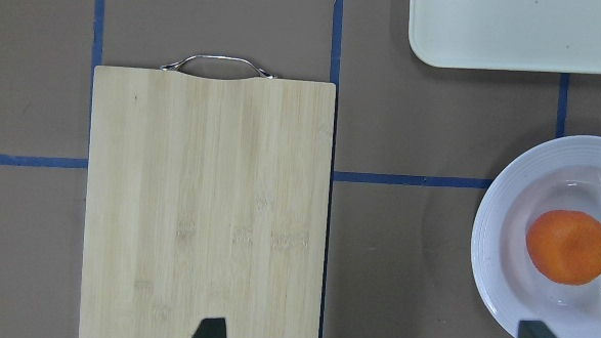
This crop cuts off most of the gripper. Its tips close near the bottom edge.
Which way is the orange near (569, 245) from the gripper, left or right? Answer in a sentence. From the hand's current position, the orange near (569, 245) is to the right.
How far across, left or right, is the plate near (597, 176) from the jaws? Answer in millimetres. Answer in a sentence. To be in line with the plate near (597, 176), the fingertips should slide 263 mm right.
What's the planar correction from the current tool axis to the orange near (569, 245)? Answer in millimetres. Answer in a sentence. To center the orange near (569, 245) on the tool axis, the gripper moves 210 mm right and 46 mm down.
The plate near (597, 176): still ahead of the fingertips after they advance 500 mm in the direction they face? No.
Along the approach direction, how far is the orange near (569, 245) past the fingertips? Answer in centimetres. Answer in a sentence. Along the tool axis, the orange near (569, 245) sits beyond the tool tip by 28 cm.
